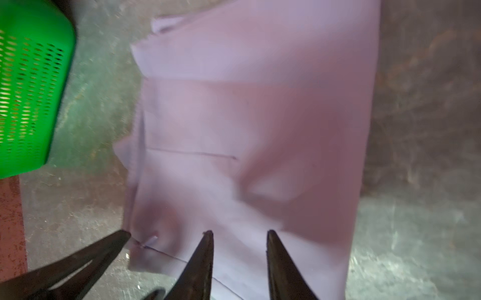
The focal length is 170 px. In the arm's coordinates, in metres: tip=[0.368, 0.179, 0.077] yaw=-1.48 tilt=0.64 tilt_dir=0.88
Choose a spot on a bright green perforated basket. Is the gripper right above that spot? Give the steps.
Bright green perforated basket: at (44, 68)
Going straight down, the gripper lands at: (261, 216)
Error right in the image ≈ -0.350 m
Error up in the image ≈ 0.158 m
Image right, in the arm's axes = (cos(yaw), sin(yaw)) = (cos(-1.48), sin(-1.48)) = (0.091, -0.996)
Image up, in the arm's axes = (-sin(yaw), cos(yaw)) = (0.996, 0.091)
Move = error right · image right + error up · image up = -0.350 · (0.091, -0.996) + 0.158 · (0.996, 0.091) = (0.126, 0.363) m
Target = tip + move = (0.368, 0.179) + (0.126, 0.363) = (0.494, 0.542) m
Length of the move = √(0.126² + 0.363²) = 0.384 m
Lined up (within 0.02 m)? 0.384 ≥ 0.02, so no
